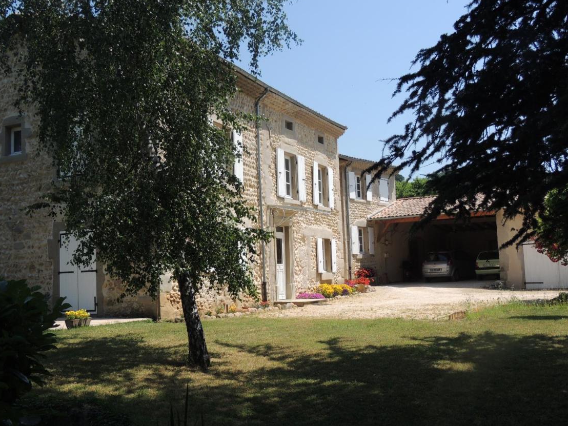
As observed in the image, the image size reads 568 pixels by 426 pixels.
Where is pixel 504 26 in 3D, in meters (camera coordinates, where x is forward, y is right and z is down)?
(4.63, 1.84, -1.55)

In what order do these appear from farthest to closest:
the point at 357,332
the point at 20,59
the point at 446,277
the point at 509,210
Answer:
the point at 446,277
the point at 357,332
the point at 20,59
the point at 509,210

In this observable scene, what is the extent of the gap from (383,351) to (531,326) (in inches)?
114

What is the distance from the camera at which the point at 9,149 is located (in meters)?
12.0

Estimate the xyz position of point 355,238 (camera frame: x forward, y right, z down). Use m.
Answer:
(20.65, 2.67, 0.96)

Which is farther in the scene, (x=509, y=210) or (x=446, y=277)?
(x=446, y=277)

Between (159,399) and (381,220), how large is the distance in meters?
17.5

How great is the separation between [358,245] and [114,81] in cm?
1587

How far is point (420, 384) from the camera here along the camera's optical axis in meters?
5.17

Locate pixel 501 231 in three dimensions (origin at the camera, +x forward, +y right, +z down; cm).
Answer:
(1764, 691, 60)

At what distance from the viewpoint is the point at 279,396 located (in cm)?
498

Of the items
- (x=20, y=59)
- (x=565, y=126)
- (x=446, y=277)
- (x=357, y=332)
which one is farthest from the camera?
(x=446, y=277)

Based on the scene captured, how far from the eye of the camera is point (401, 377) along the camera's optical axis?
5.49 m

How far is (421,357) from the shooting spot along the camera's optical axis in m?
6.44

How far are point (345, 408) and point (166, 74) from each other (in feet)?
12.4

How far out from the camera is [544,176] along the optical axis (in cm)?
417

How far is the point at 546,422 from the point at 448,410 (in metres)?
0.70

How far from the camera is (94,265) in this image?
11.1m

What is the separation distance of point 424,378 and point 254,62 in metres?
4.14

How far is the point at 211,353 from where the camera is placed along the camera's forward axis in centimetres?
716

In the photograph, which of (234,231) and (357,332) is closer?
(234,231)

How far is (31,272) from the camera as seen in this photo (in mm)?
11629
